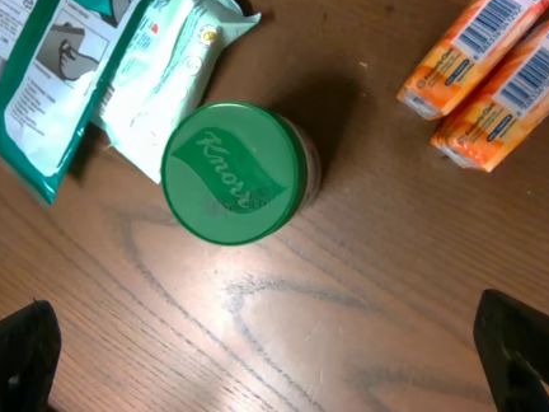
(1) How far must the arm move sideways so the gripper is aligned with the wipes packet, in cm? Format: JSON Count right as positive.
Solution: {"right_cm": -6.0}
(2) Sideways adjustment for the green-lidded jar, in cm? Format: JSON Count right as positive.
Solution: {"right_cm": -1.2}
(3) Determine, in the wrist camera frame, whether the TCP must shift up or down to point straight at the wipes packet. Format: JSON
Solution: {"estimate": "up"}
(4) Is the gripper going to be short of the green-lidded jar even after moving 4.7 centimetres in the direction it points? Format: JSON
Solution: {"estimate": true}
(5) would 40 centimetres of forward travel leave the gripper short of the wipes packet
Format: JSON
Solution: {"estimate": false}
